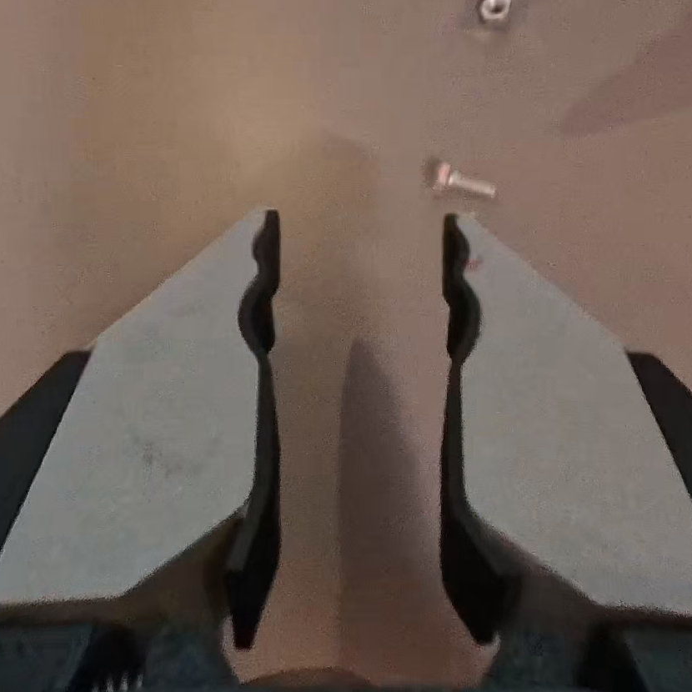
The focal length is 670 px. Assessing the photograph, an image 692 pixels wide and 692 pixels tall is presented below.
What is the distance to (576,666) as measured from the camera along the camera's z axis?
6.9cm

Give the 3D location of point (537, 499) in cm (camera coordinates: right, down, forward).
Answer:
(2.1, 1.6, 7.5)

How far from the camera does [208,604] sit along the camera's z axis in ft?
0.241

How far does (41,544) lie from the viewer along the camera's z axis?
0.071 m

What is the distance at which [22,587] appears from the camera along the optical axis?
6.8 centimetres

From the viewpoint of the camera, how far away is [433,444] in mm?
212

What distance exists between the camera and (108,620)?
0.066 m

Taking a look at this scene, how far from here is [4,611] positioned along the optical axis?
2.61 inches

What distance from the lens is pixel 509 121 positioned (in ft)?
0.703

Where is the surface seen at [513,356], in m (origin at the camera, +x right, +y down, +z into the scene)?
(0.023, 0.001, 0.093)

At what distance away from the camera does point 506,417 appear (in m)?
0.084
